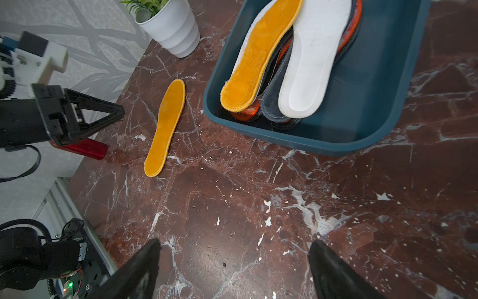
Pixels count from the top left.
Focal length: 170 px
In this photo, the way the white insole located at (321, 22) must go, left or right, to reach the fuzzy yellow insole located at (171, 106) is left.
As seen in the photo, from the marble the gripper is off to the left.
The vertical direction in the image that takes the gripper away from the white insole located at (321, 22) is down.
